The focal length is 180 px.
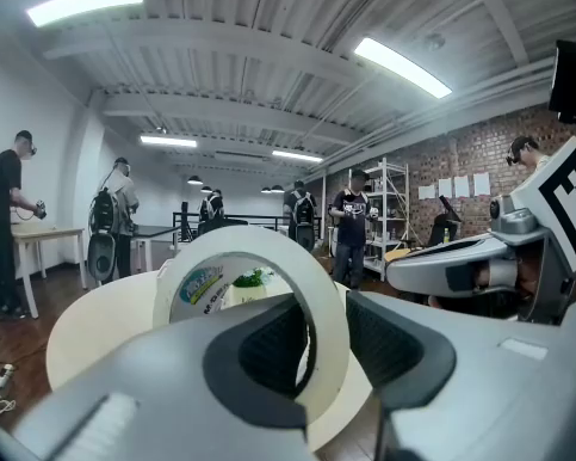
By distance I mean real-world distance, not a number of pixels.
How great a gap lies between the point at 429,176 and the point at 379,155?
4.308 ft

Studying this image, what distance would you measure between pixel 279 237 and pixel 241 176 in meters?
5.566

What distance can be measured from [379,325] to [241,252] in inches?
3.07

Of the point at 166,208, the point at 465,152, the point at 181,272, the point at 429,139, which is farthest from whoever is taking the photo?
the point at 166,208

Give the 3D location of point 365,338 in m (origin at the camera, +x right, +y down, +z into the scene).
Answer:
(0.037, 0.056, 0.080)

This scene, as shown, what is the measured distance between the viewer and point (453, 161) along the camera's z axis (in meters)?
1.751

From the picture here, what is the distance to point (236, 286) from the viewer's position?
0.554m

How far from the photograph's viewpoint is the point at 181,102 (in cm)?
250.8

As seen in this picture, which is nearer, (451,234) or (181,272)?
(181,272)

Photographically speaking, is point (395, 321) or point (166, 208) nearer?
point (395, 321)

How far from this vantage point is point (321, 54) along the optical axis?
1.455m

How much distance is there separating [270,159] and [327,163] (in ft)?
5.490

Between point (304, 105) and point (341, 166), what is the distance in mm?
2192

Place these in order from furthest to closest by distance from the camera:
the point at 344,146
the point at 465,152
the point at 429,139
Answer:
the point at 344,146 > the point at 429,139 > the point at 465,152

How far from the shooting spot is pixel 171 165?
4799 mm

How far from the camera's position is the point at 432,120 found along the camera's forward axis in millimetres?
1872

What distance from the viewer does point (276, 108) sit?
2873mm

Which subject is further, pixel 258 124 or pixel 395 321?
pixel 258 124

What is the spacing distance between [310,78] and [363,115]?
52.11 inches

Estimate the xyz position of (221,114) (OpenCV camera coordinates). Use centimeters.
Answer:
(-123.7, -195.6, 271.4)

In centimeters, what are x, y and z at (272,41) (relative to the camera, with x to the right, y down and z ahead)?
(-27.1, -196.2, 131.0)

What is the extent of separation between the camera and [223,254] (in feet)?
0.342

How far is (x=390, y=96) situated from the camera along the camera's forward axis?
6.185ft
